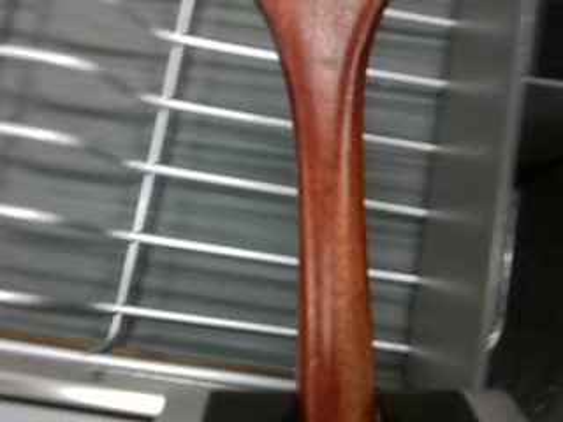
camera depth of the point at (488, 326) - 14 cm.
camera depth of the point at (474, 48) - 21 cm.
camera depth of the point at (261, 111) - 26 cm.
